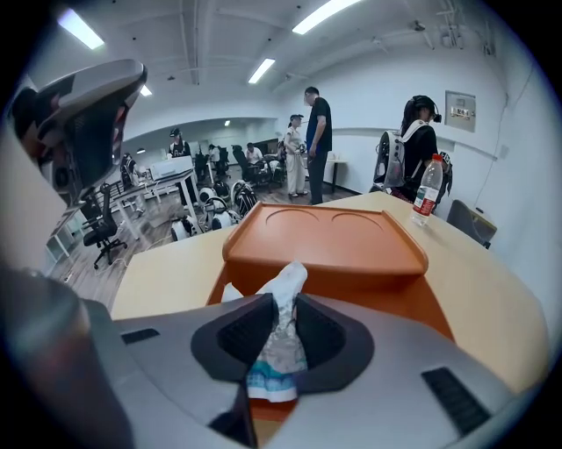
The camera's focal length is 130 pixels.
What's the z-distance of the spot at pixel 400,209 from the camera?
43.3cm
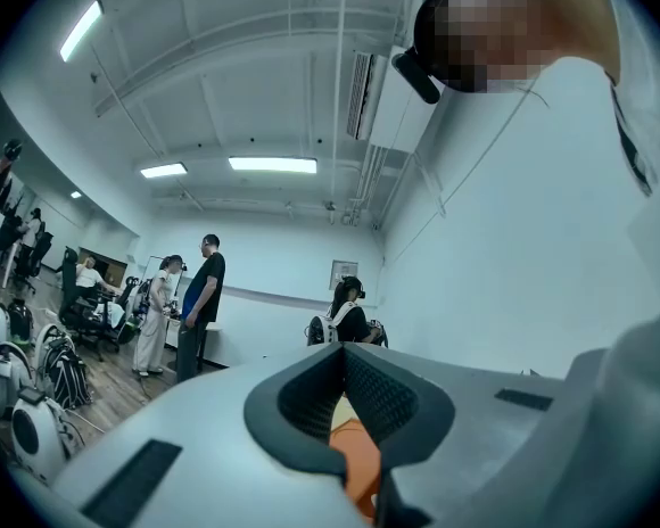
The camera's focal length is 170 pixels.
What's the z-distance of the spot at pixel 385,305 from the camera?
256.0cm
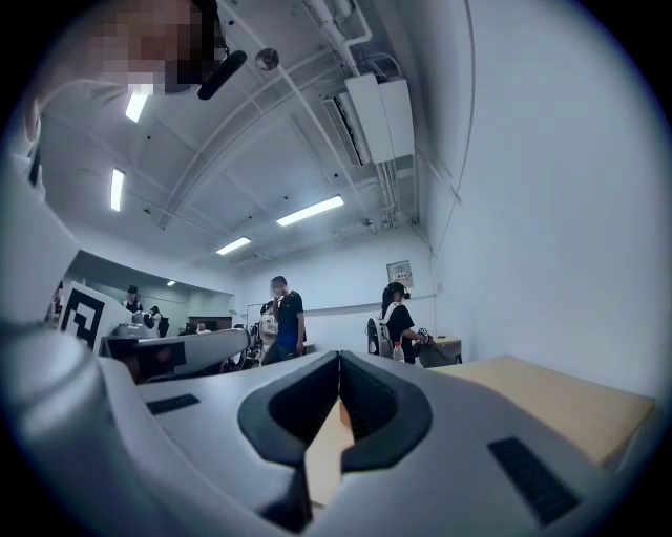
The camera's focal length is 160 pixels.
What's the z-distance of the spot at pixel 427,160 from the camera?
146.3cm
